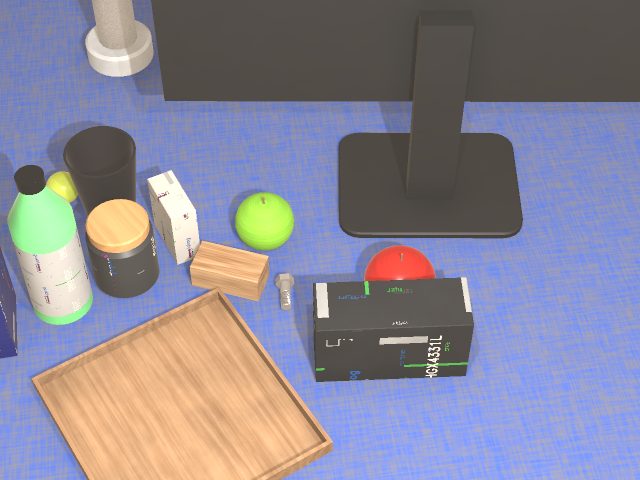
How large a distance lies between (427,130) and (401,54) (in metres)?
0.100

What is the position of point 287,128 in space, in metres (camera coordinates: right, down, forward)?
(-0.042, -0.143, 1.558)

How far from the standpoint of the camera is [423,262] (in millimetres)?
1330

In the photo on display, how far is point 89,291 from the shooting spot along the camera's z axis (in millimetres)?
1362

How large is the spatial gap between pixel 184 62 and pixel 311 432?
0.426 m

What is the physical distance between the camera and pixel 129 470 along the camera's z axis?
4.059 ft

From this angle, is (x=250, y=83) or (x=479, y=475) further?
(x=250, y=83)

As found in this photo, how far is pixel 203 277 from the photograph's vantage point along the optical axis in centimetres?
137.5

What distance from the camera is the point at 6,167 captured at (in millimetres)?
1515

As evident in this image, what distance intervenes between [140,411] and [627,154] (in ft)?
2.268

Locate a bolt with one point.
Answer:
[284, 288]

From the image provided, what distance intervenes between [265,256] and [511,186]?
32.5cm

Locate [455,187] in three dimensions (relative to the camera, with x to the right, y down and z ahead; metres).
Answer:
(0.165, -0.064, 1.479)

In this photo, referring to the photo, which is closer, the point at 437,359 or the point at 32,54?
the point at 437,359

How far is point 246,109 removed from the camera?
1.581 meters

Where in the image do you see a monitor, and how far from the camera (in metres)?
(408, 67), 1.339 metres

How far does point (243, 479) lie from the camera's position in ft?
4.037

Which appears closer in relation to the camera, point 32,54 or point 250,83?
point 250,83

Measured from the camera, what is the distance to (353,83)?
4.453 feet
